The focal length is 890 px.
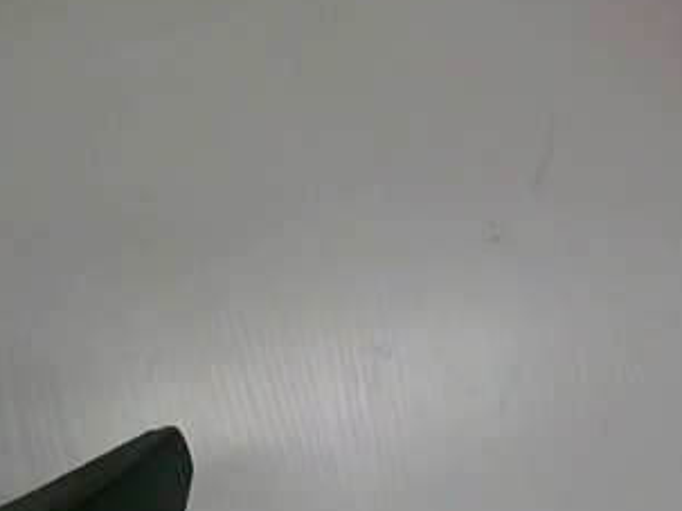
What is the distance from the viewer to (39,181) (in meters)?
0.346

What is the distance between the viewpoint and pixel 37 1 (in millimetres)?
359

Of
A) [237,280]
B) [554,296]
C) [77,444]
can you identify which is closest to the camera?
[77,444]

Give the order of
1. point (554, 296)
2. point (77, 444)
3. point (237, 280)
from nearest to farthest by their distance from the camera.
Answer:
point (77, 444) → point (237, 280) → point (554, 296)

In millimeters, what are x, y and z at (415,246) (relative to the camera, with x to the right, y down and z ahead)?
(32, -4, 381)

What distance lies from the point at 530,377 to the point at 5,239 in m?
0.218

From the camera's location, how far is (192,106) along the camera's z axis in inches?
14.44

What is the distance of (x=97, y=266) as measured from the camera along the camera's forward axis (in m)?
0.346

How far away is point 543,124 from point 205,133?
15.3cm

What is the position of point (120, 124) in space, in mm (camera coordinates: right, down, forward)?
(-83, -49, 358)

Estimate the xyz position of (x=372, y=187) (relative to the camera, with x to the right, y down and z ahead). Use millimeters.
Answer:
(14, -28, 381)

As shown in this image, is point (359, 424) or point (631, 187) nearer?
point (359, 424)

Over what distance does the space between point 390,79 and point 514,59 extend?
6.3 centimetres

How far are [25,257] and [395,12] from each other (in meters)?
0.185

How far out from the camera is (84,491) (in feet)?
0.374

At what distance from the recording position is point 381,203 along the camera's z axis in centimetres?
38.0

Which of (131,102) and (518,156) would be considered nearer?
(131,102)

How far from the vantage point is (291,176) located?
372mm

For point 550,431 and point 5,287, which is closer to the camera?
point 5,287

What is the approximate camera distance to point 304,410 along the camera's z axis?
1.166 ft

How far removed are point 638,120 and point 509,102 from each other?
0.227 feet

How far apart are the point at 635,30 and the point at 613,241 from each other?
0.356ft

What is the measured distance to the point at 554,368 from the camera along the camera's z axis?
15.27 inches
